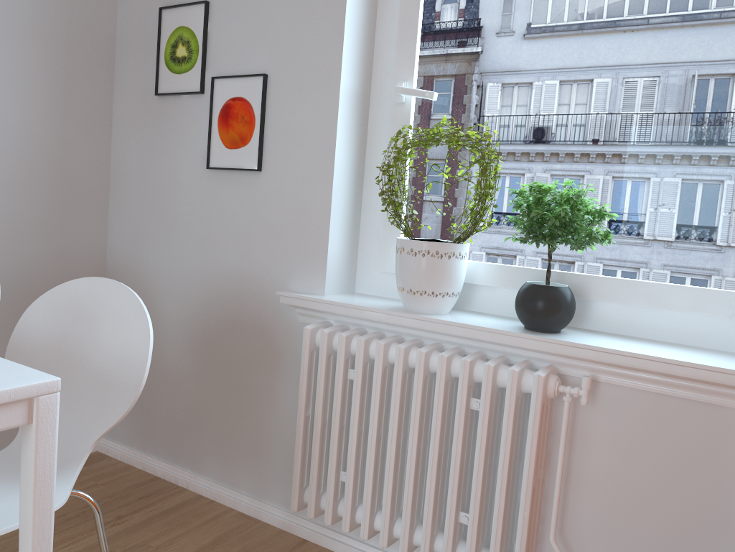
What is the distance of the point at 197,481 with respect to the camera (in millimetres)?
2365

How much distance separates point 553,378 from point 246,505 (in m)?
1.21

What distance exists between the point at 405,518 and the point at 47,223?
1672mm

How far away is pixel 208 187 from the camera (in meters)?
2.30

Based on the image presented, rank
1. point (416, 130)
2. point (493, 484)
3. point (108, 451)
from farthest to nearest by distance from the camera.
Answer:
point (108, 451), point (416, 130), point (493, 484)

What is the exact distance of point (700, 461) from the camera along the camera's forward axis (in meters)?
1.48

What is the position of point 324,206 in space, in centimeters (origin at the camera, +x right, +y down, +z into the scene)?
(-8, -20, 203)

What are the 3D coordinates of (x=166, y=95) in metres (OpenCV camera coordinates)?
(-0.69, -0.65, 2.40)

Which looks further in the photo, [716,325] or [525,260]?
[525,260]

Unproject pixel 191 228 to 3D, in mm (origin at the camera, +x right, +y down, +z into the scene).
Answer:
(-581, -150, 2351)

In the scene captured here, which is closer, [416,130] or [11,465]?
[11,465]

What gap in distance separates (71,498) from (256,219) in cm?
118

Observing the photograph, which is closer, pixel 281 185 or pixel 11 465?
pixel 11 465

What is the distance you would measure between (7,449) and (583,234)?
1521mm

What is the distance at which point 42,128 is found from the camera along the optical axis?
7.64ft

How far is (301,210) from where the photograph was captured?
2.08 m

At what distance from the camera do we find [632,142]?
1688mm

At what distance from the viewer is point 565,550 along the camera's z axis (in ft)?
5.43

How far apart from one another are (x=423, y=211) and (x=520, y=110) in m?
0.42

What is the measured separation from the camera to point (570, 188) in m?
1.78

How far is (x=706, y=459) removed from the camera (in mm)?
1472

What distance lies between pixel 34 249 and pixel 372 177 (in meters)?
1.28

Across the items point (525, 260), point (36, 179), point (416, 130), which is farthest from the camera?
point (36, 179)
